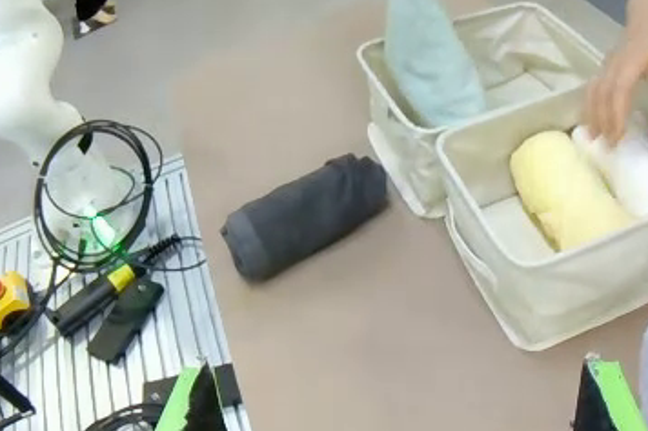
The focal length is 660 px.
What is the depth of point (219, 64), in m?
1.163
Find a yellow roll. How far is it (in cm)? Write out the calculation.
Position in the image: (570, 204)
Endpoints: (534, 217), (593, 169)
Size in the image = sqrt((593 - 534)^2 + (217 - 169)^2) = 76 px
True size ≈ 8.7 cm
Depth = focal length * true size / size in the image = 660 * 8.7 / 76 = 75.6 cm
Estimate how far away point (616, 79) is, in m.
0.680
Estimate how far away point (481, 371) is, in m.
0.650
